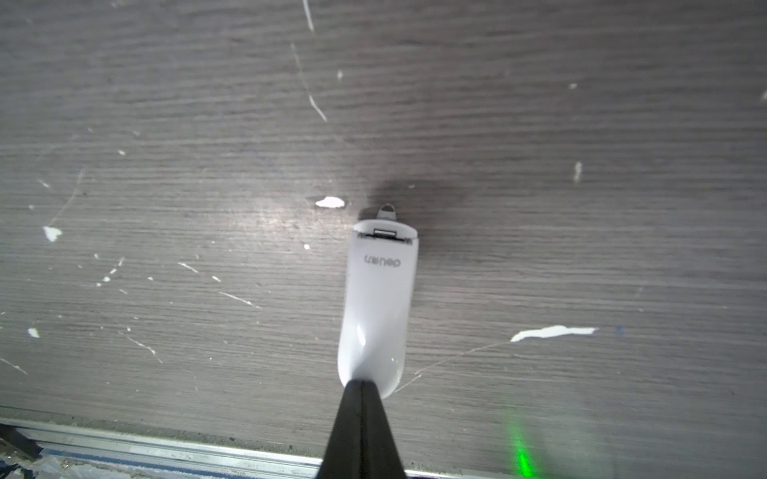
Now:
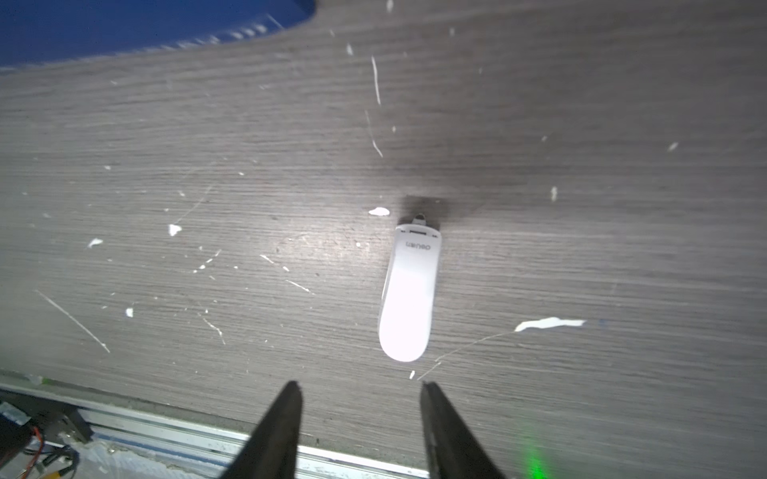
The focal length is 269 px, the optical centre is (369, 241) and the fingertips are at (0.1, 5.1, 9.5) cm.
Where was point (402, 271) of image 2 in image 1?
[363, 292]
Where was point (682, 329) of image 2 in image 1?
[713, 334]
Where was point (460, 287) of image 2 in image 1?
[444, 295]
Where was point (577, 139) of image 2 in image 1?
[622, 88]
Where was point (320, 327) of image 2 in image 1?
[273, 342]
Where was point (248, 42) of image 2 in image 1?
out of view
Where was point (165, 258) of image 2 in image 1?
[54, 269]
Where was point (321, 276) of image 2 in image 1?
[263, 286]
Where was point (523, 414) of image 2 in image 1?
[515, 420]
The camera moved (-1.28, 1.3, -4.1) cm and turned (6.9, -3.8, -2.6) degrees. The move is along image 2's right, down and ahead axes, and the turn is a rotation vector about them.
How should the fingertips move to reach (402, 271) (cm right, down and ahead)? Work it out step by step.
Match in image 1: (363, 292)
Lens distortion: small
With the camera's turn undone = (363, 292) rotated by (-6.9, 3.8, 2.6) degrees = (378, 327)
Shift in y = 327 - 271 = 56 px
Pixels from centre = 327 - 241 = 86 px
Depth = (focal length * move down - pixels from centre * move ahead) / shift = (269 * 1.3 - 86 * (-4.1)) / 56 = (349.7 - (-352.6)) / 56 = 702.3 / 56 = 12.5 cm
Right of the camera = (x - centre x) * depth / focal length = (402 - 369) * 12.5 / 269 = 1.5 cm
Down from the camera = (y - centre y) * depth / focal length = (271 - 241) * 12.5 / 269 = 1.4 cm
From the fingertips = (right, down, depth) - fingertips = (1.5, 1.4, 12.5) - (0.1, 5.1, 9.5) = (1.4, -3.7, 3.0) cm
Is that point where the fingertips would close? no
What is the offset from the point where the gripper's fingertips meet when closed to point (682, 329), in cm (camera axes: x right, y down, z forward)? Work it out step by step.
Match in image 1: (713, 334)
Lens distortion: small
With the camera's turn undone = (713, 334) rotated by (-6.9, 3.8, 2.6) degrees = (781, 402)
Shift in x = 781 - 682 = 99 px
Pixels from centre = 781 - 369 = 412 px
Depth = (focal length * move right - pixels from centre * move ahead) / shift = (269 * (-1.28) - 412 * (-4.1)) / 99 = (-344.32 - (-1689.2)) / 99 = 1344.88 / 99 = 13.6 cm
Right of the camera: about 15.9 cm
Down from the camera: about 4.2 cm
From the fingertips = (right, down, depth) - fingertips = (15.9, 4.2, 13.6) - (0.1, 5.1, 9.5) = (15.8, -0.9, 4.1) cm
Is that point where the fingertips would close? no
